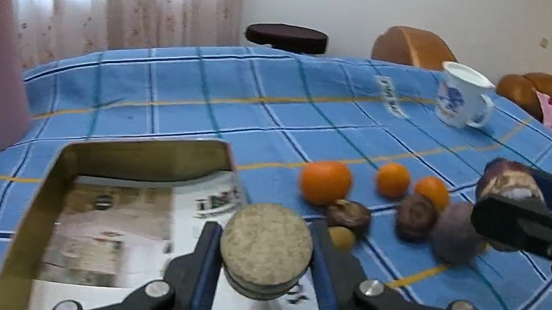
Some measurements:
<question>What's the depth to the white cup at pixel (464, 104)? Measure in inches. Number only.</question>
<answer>17.6</answer>
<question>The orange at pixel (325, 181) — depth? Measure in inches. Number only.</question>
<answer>9.9</answer>
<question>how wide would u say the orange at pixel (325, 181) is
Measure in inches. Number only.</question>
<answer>1.8</answer>
